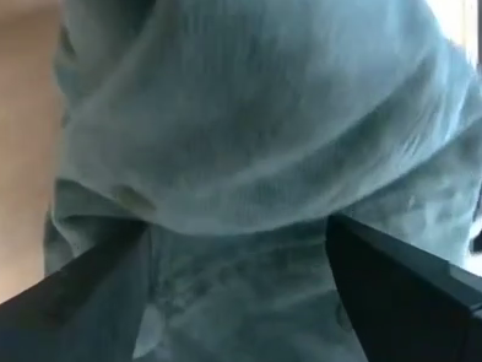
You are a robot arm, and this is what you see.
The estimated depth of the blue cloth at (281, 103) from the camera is 8 centimeters.
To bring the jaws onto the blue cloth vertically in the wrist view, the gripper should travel 4 centimeters up.
